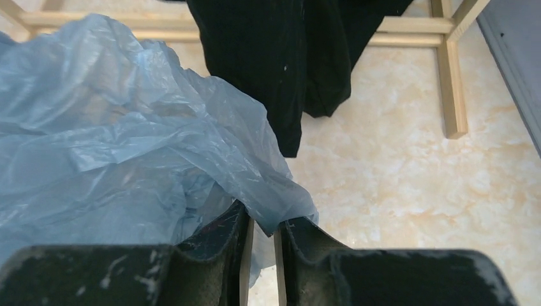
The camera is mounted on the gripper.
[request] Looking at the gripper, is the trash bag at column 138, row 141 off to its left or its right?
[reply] Left.
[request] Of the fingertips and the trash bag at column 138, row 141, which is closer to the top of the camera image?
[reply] The trash bag at column 138, row 141.
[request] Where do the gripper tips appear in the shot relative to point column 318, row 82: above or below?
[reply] Below.
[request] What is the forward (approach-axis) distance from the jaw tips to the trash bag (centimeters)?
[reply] 2.5 centimetres.
